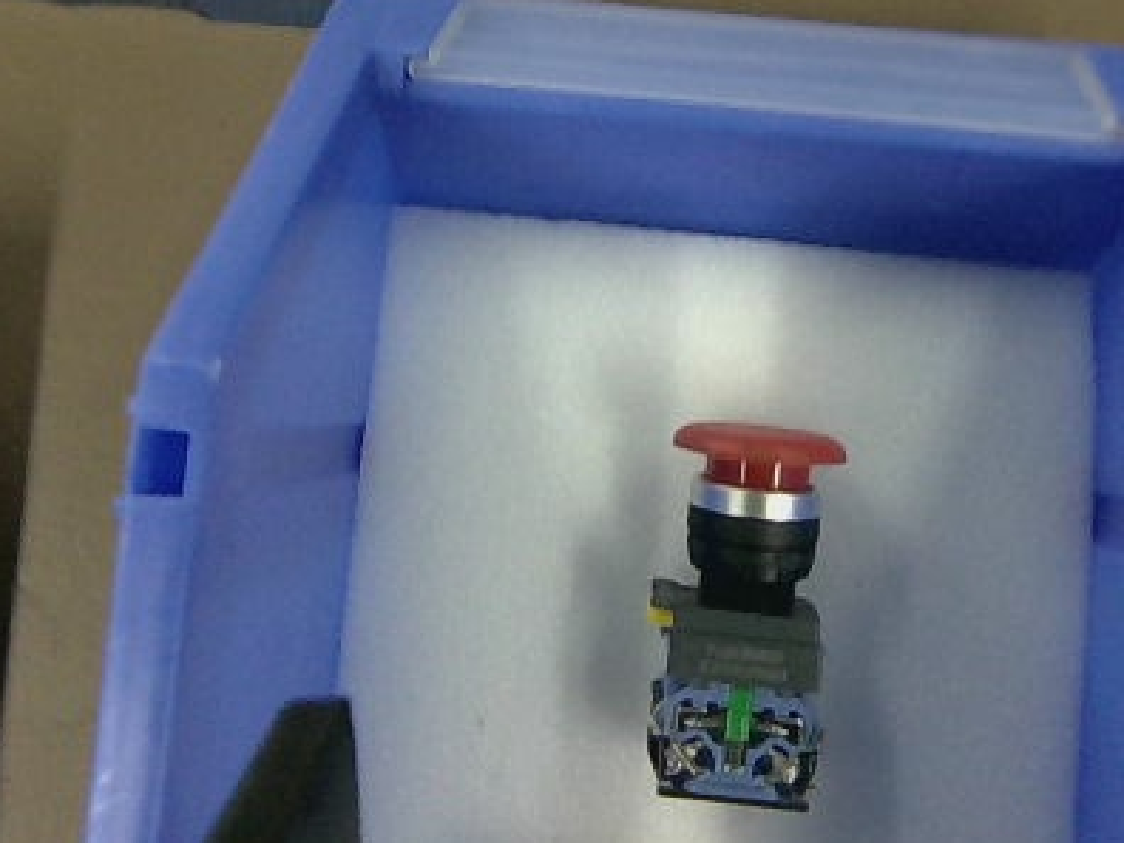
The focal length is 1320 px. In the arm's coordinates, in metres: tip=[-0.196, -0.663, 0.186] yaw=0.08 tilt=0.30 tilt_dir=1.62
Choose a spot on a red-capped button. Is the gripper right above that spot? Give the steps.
Red-capped button: at (750, 458)
Going straight down, the gripper lands at: (709, 627)
Offset right in the image ≈ 0.009 m
Offset up in the image ≈ 0.035 m
Image right, in the arm's axes = (cos(yaw), sin(yaw)) = (cos(0.08), sin(0.08)) = (0.997, 0.080)
Image up, in the arm's axes = (-sin(yaw), cos(yaw)) = (-0.080, 0.997)
Move = offset right × image right + offset up × image up = 0.009 × (0.997, 0.080) + 0.035 × (-0.080, 0.997) = (0.006, 0.036) m
New position = tip + move = (-0.196, -0.663) + (0.006, 0.036) = (-0.190, -0.627) m
Length of the move = √(0.006² + 0.036²) = 0.036 m
Lined up (within 0.02 m)? 0.036 ≥ 0.02, so no
